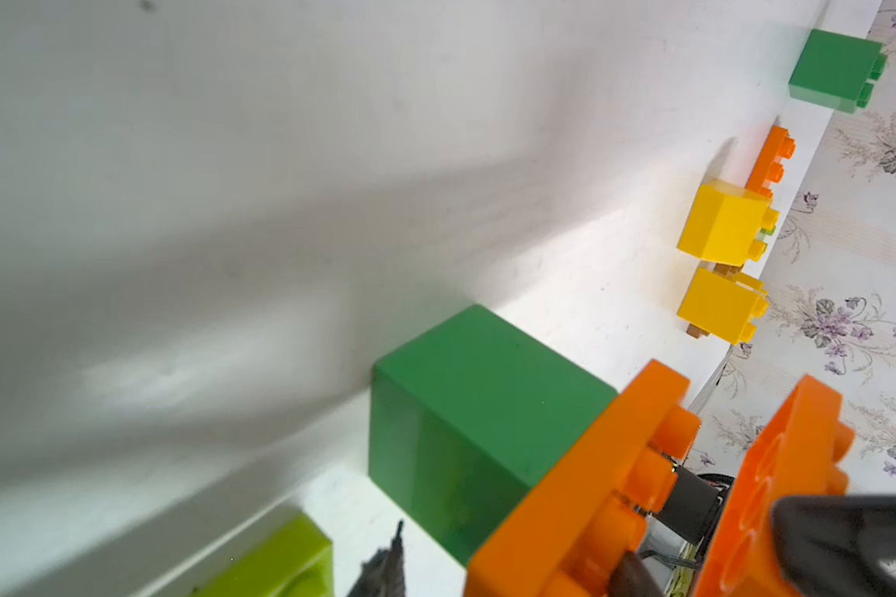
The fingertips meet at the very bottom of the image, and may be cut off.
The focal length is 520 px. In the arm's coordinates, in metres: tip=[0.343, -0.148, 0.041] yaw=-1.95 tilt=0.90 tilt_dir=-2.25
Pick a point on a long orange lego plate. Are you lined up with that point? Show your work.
Long orange lego plate: pixel (544, 550)
Where the gripper would land, going straight down: (447, 522)
Gap right in the image ≈ -0.001 m
Gap up in the image ≈ 0.022 m (measured in the arm's xy plane; from this camera angle, the point appears below the landing spot)
Image right, in the arm's axes = (cos(yaw), sin(yaw)) = (cos(-1.95), sin(-1.95)) = (-0.370, -0.929)
Image up, in the arm's axes = (-sin(yaw), cos(yaw)) = (0.929, -0.370)
Move = gap right × image right + gap up × image up = -0.001 × (-0.370, -0.929) + 0.022 × (0.929, -0.370) = (0.021, -0.007) m
New position = tip + move = (0.343, -0.148) + (0.021, -0.007) = (0.364, -0.155) m
Length of the move = √(0.021² + (-0.007)²) = 0.022 m
Lined up (within 0.02 m)? 0.022 ≥ 0.02, so no
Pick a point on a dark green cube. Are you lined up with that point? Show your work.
Dark green cube: pixel (478, 418)
Where the gripper would land, going straight down: (447, 522)
Gap right in the image ≈ 0.010 m
Gap up in the image ≈ 0.020 m
Image right, in the arm's axes = (cos(yaw), sin(yaw)) = (cos(-1.95), sin(-1.95)) = (-0.370, -0.929)
Image up, in the arm's axes = (-sin(yaw), cos(yaw)) = (0.929, -0.370)
Move = gap right × image right + gap up × image up = 0.010 × (-0.370, -0.929) + 0.020 × (0.929, -0.370) = (0.015, -0.017) m
New position = tip + move = (0.343, -0.148) + (0.015, -0.017) = (0.358, -0.165) m
Length of the move = √(0.015² + (-0.017)²) = 0.023 m
Lined up (within 0.02 m)? 0.023 ≥ 0.02, so no
